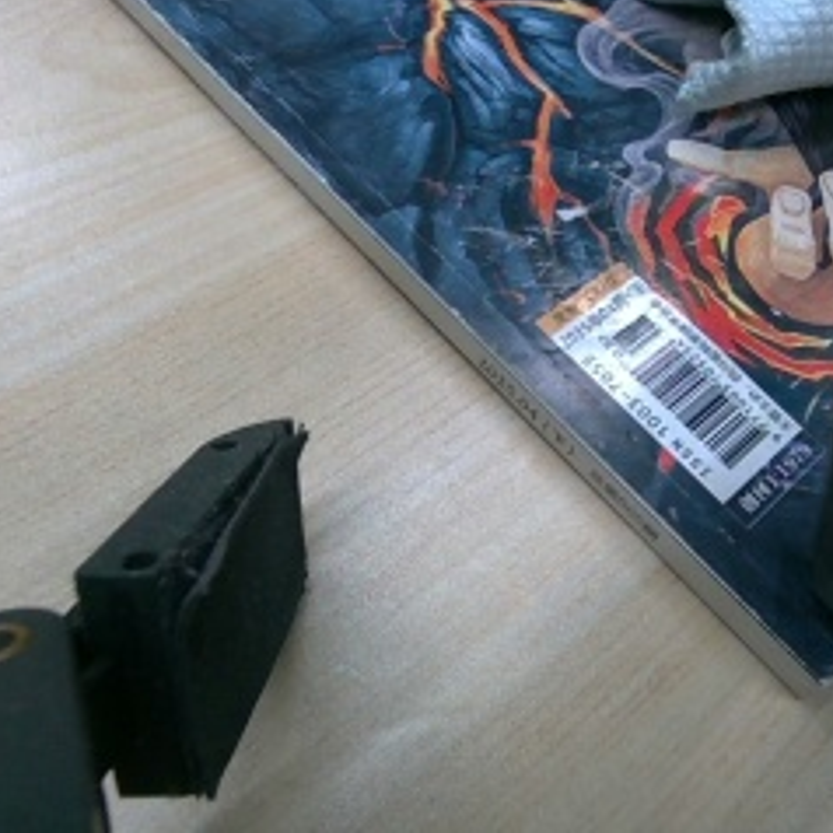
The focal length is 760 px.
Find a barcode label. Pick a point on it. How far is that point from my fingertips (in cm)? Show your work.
Where the fingertips would meet: at (565, 463), depth ≈ 11.4 cm
Barcode label: at (663, 369), depth ≈ 11.6 cm
Forward = object depth − fingertip depth = 11.6 − 11.4 = 0.2 cm
Right of the fingertips ≈ 1.5 cm
Down from the fingertips ≈ -1.4 cm
Total distance = √(forward² + right² + down²) = √(0.2² + 1.5² + (-1.4)²) = 2.1 cm
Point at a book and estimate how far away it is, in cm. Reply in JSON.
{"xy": [708, 278], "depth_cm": 12.6}
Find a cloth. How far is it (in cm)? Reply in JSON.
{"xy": [806, 40], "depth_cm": 14.3}
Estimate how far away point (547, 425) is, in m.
0.11
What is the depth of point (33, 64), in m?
0.15
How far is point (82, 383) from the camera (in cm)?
11.5
